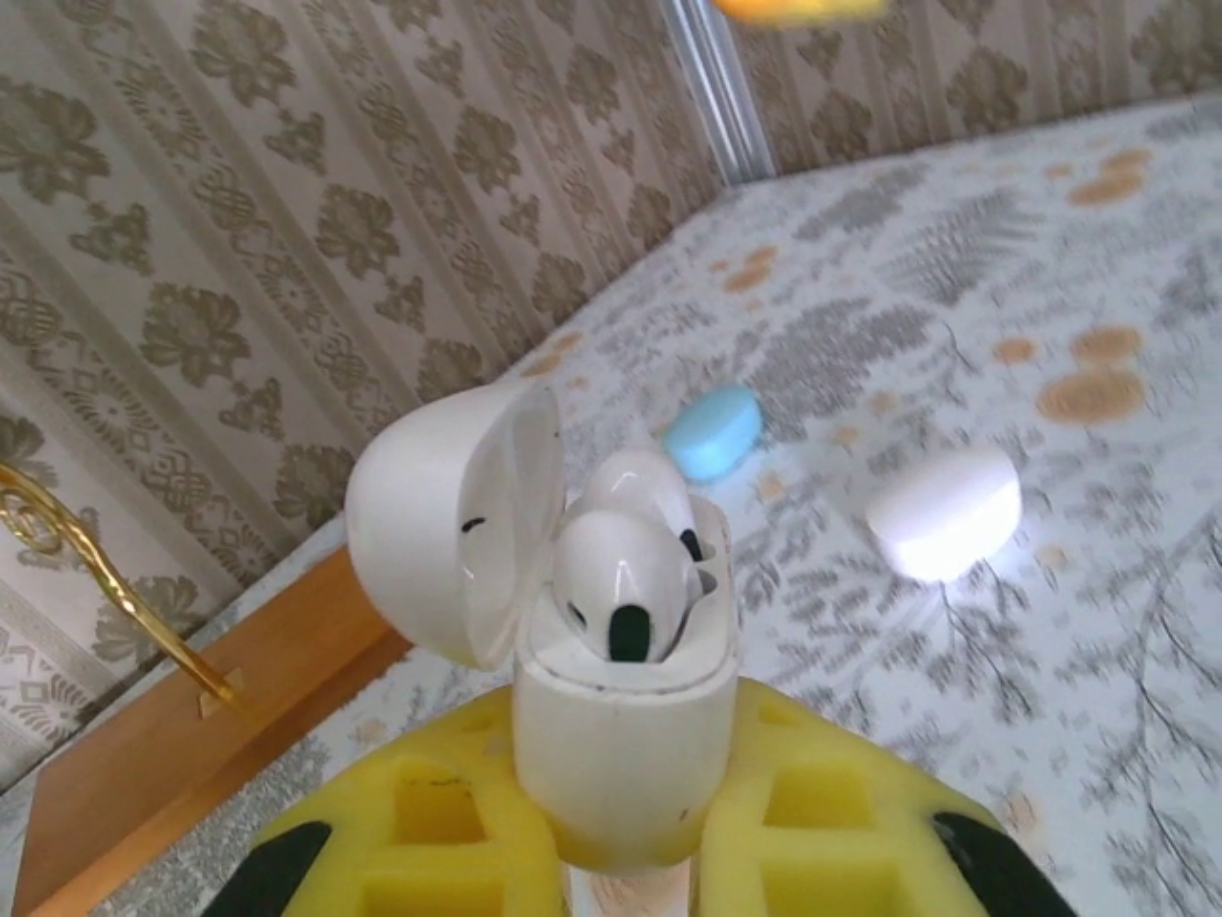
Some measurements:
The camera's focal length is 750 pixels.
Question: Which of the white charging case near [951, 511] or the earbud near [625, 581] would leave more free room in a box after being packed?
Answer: the earbud

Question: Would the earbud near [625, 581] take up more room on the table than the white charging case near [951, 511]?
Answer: no

